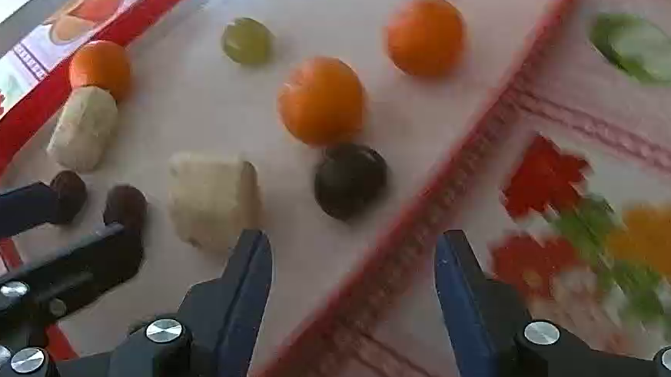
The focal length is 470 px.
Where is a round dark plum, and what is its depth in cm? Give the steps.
Location: (350, 181)
Edges: (318, 204), (378, 152)
Apparent span = √((378 − 318)² + (204 − 152)²) = 79 px
Physical span ≈ 2.9 cm
Distance from the camera = focal length × physical span ÷ apparent span = 470 × 2.9 ÷ 79 = 17.3 cm
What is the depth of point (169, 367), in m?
0.068
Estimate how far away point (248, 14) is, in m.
0.266
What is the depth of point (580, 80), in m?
0.197
